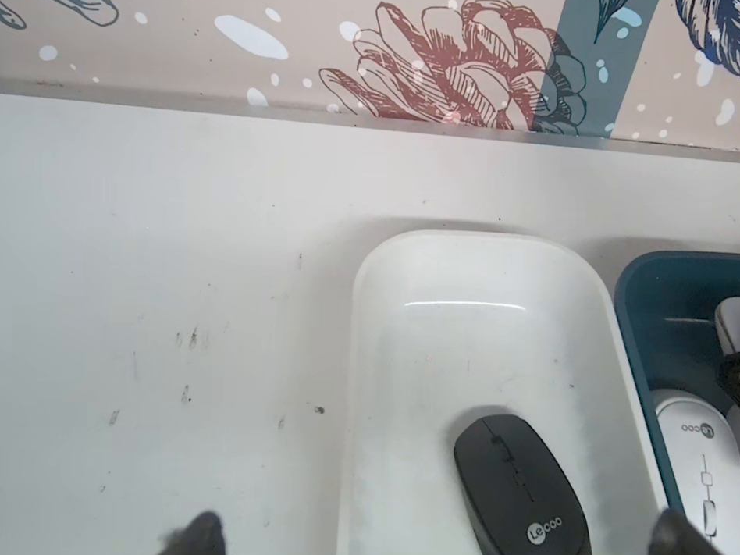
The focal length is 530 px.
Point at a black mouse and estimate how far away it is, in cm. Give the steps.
Location: (523, 504)
Edges: (474, 530), (574, 493)
Apparent span = √((574 − 474)² + (530 − 493)²) = 107 px
Actual span ≈ 5.9 cm
Depth = focal length × actual span / apparent span = 530 × 5.9 / 107 = 29.2 cm
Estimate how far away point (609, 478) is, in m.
0.308
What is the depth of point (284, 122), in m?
0.490
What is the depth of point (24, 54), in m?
0.488
